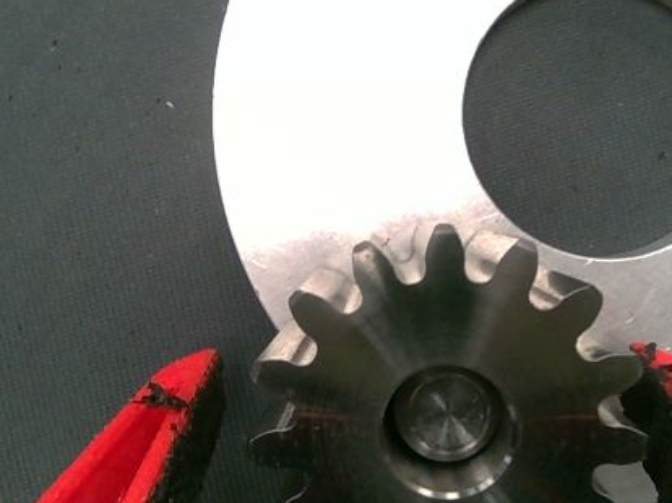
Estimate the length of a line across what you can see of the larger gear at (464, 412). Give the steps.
Actual size: about 4.4 cm
Opposite edges: (279, 417), (616, 409)
Apparent size = sqrt((616 - 279)^2 + (417 - 409)^2) = 337 px
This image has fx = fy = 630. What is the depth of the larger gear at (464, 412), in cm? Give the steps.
Depth = focal length * actual size / apparent size = 630 * 4.4 / 337 = 8.2 cm
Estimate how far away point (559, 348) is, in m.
0.078
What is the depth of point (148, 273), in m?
0.118
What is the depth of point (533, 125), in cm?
11.8
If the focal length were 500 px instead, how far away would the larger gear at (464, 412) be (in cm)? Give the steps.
Depth = focal length * actual size / apparent size = 500 * 4.4 / 337 = 6.5 cm
